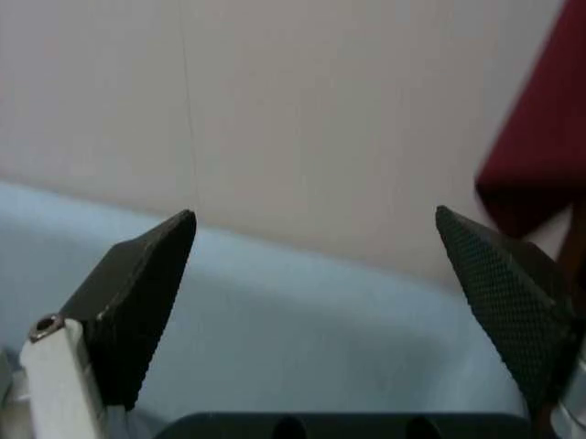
Say the depth of the point at (248, 349). Write numbers in words. Twenty-six inches
Is the point at (246, 265) less than 50 inches away from where the picture was taken? Write 1 for yes and 0 for no. 1
How far away does the point at (331, 262) sit from the point where this was shot? Write numbers in words. Twenty-three inches
